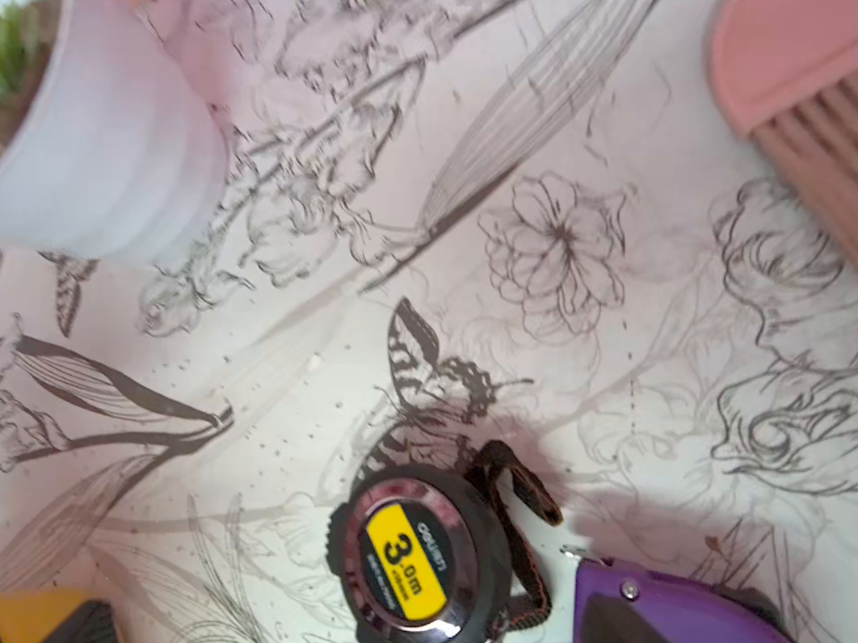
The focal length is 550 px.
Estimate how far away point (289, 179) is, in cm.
28.6
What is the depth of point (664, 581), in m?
0.16
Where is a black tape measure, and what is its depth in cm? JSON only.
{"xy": [429, 551], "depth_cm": 17.8}
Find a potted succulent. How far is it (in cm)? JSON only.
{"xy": [57, 144], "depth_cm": 20.7}
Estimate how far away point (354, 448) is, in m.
0.24
